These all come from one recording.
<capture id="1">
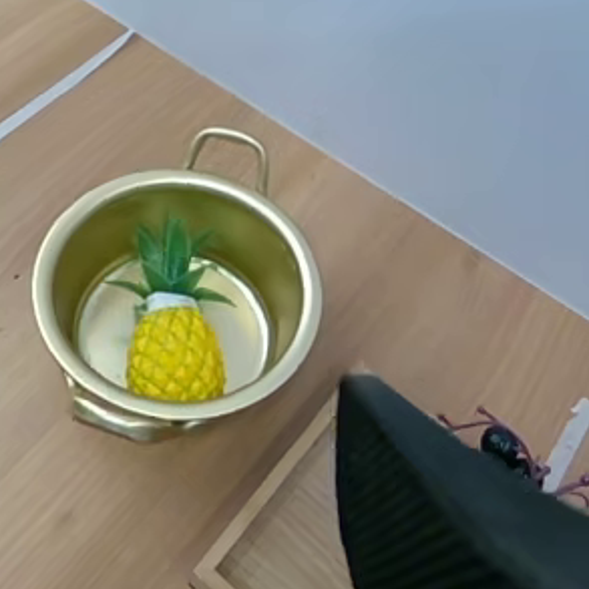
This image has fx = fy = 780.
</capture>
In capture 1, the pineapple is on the left.
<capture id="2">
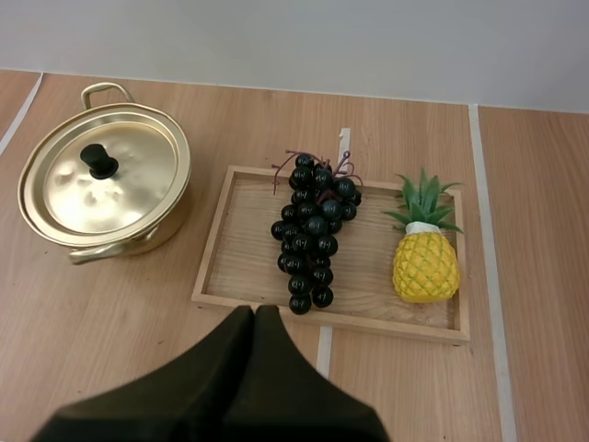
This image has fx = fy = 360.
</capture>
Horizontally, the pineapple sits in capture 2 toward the right.
